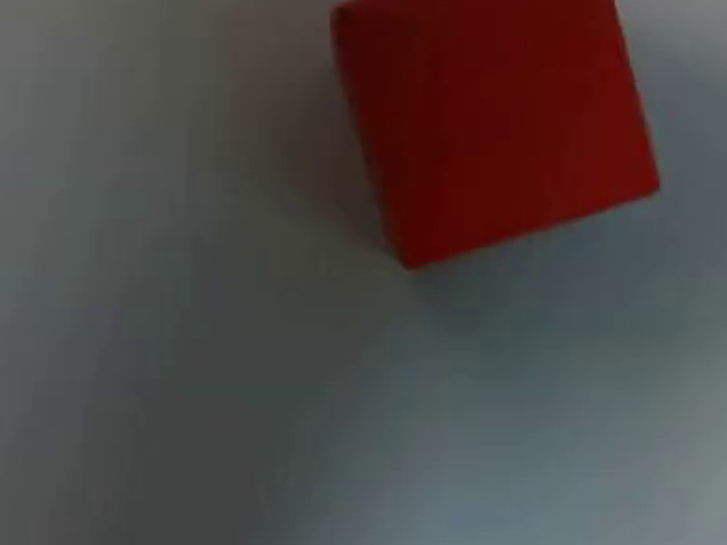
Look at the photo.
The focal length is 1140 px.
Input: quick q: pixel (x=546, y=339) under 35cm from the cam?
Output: Yes
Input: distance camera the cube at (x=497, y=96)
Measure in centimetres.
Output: 20.9cm
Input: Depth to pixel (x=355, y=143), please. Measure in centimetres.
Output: 26.1cm
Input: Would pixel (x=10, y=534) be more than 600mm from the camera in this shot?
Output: No
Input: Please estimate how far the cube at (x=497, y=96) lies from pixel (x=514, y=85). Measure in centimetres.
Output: 0.4cm
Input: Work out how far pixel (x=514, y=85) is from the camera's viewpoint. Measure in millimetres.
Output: 209mm
